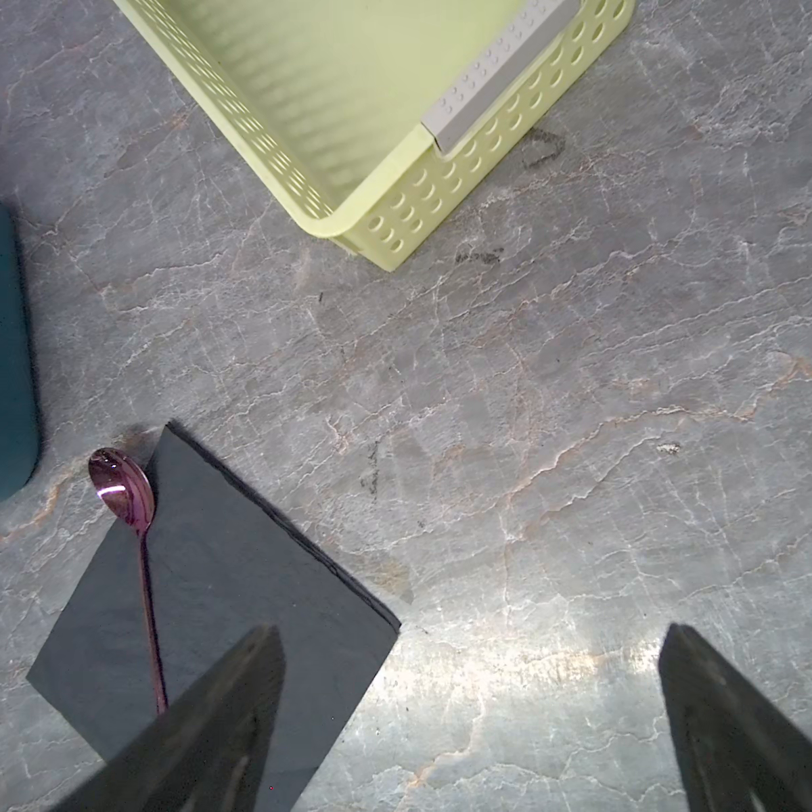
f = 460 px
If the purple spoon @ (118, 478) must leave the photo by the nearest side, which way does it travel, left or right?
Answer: left
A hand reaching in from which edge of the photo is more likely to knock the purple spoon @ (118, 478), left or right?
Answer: left
